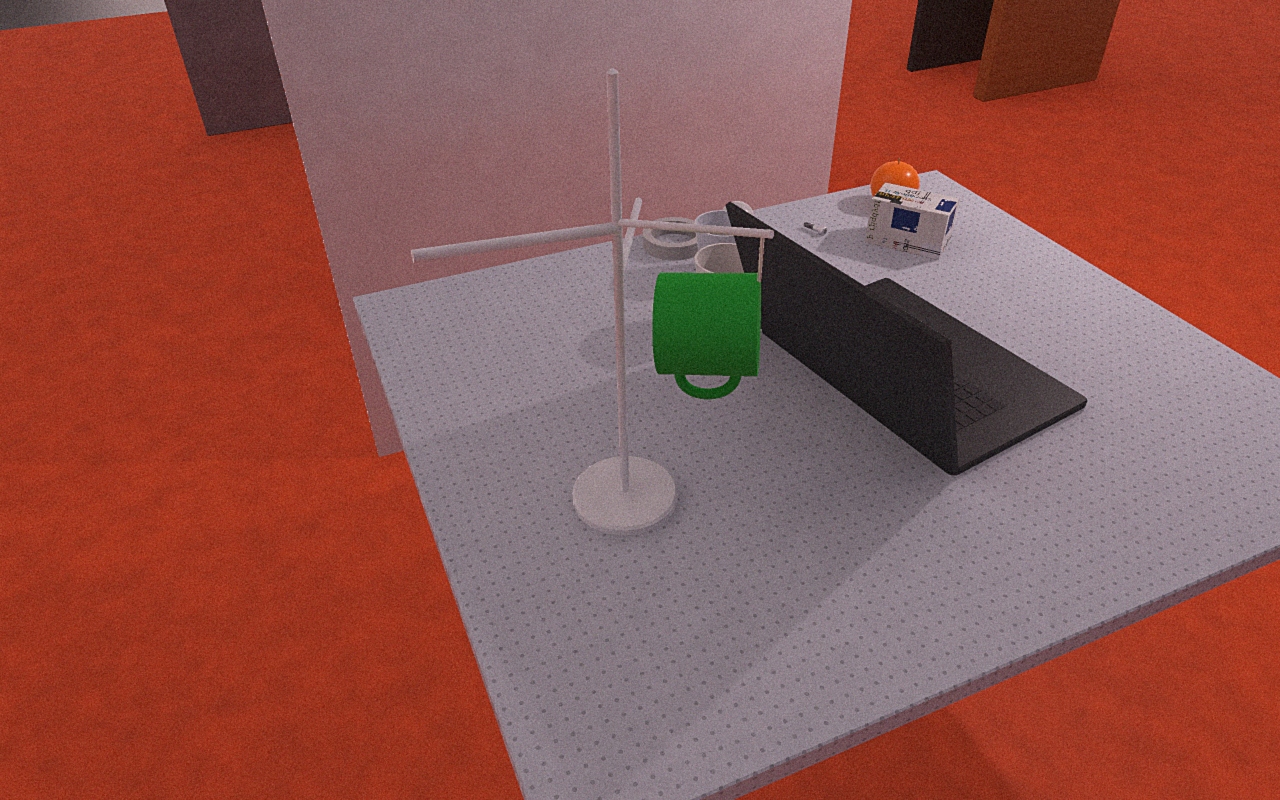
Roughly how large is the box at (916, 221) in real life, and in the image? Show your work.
Physical size ~ 13.1 cm
Edges: (870, 211), (952, 230)
Size in the image = sqrt((952 - 870)**2 + (230 - 211)**2) = 84 px
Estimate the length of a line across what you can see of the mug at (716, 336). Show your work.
Physical size ~ 8.7 cm
Edges: (652, 336), (759, 336)
Size in the image = 759 - 652 = 107 px
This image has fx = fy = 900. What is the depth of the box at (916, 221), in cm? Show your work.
Depth = focal length * physical size / size in the image = 900 * 13.1 / 84 = 140.4 cm
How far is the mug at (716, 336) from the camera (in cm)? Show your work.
Depth = focal length * physical size / size in the image = 900 * 8.7 / 107 = 73.2 cm
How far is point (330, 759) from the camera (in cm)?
143.4
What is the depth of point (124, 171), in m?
3.188
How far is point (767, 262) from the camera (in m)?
1.116
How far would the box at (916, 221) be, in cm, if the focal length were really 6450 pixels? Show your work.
Depth = focal length * physical size / size in the image = 6450 * 13.1 / 84 = 1005.9 cm
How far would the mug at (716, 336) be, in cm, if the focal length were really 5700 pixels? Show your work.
Depth = focal length * physical size / size in the image = 5700 * 8.7 / 107 = 463.5 cm
